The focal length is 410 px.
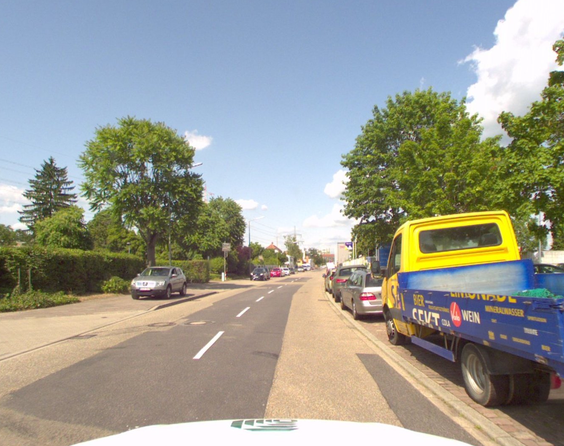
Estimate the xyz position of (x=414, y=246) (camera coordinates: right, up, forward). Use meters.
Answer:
(2.21, -0.42, 7.07)

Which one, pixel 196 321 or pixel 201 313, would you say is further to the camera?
pixel 201 313

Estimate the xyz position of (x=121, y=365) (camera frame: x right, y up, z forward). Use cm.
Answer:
(-263, -229, 635)

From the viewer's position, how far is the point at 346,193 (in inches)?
1269

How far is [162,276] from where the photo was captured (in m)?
19.3

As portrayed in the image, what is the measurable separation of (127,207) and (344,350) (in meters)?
26.7

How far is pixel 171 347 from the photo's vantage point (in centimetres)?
780

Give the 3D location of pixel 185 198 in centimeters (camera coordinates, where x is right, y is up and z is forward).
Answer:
(-665, 157, 2794)

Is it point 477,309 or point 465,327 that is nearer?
point 477,309

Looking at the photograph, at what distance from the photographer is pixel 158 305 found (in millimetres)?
16266

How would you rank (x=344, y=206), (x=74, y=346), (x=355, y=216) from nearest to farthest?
(x=74, y=346) < (x=355, y=216) < (x=344, y=206)

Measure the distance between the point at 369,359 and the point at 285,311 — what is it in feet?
25.2

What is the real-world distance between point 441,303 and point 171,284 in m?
16.1

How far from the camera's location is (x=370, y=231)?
29479 mm

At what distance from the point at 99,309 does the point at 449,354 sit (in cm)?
1303

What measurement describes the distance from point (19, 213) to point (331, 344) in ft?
231

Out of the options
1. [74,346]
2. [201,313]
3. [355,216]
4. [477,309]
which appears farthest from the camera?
[355,216]

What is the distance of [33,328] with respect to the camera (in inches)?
417

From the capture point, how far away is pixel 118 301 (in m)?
18.3

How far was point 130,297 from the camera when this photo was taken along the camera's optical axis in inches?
802

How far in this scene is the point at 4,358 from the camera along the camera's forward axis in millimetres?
7176

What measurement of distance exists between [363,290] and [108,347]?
6.72m

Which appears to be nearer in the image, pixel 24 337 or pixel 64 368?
pixel 64 368
